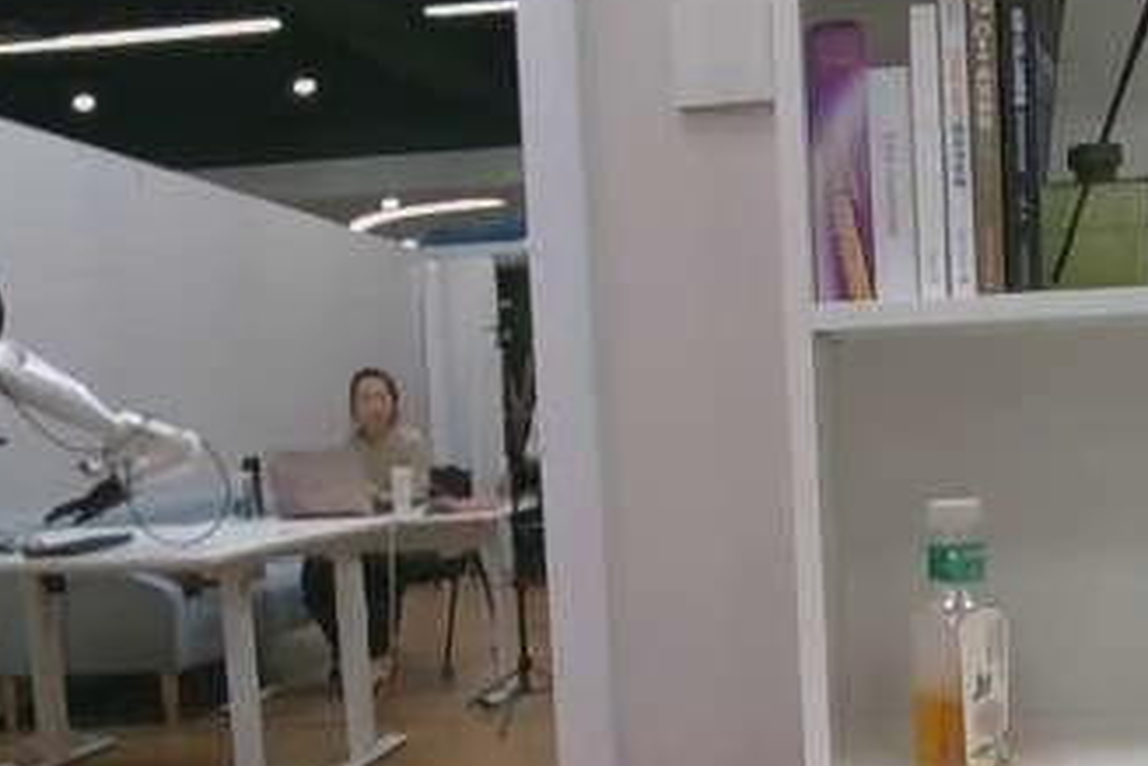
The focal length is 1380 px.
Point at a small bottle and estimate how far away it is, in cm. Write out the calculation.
Position in the image: (964, 750)
Endpoints: (915, 641), (1006, 641)
Size in the image = 1006 - 915 = 91 px
Actual size ≈ 6.4 cm
Distance from the camera = focal length × actual size / size in the image = 1380 × 6.4 / 91 = 97.1 cm
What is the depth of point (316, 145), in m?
6.829
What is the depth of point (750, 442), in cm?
121.5
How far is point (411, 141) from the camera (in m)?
6.769
